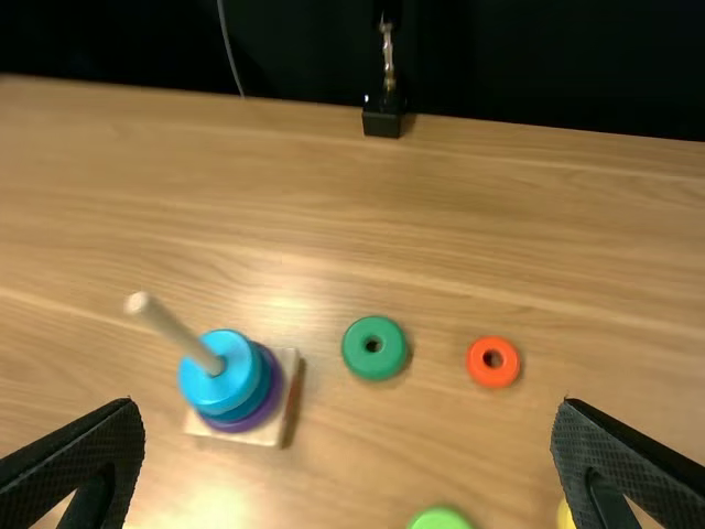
From this vantage point, how far off is the spot at x=195, y=196? Measure in cm.
Along the camera's viewing axis, the spot at x=195, y=196 is 52.0 cm out.
So how far is the spot at x=678, y=395 from the spot at x=304, y=461? Measure in cm.
The estimated distance from the spot at x=304, y=461 to the spot at x=678, y=395 is 30.5 cm.
Let me know the depth of the spot at x=126, y=101. Measure in cm.
From the viewpoint of this photo, the spot at x=126, y=101 is 64.0 cm away.
Guess how far the spot at x=335, y=162 is from the lens. Measure in cm.
The spot at x=335, y=162 has a depth from the camera of 51.6 cm.
Give me the depth of the spot at x=466, y=225. Measure in cm.
The camera sees the spot at x=466, y=225 at a depth of 44.4 cm.
Which of the two, the spot at x=304, y=461 or the spot at x=631, y=39, is further from the camera?
Looking at the spot at x=304, y=461 and the spot at x=631, y=39, the one further back is the spot at x=631, y=39.
Where along the depth axis is the spot at x=678, y=395, counting from the camera? Measure in cm.
The depth of the spot at x=678, y=395 is 33.7 cm.
What's the distance between the spot at x=466, y=225 and the spot at x=126, y=101? Measure in cm.
The spot at x=466, y=225 and the spot at x=126, y=101 sit about 53.8 cm from each other.
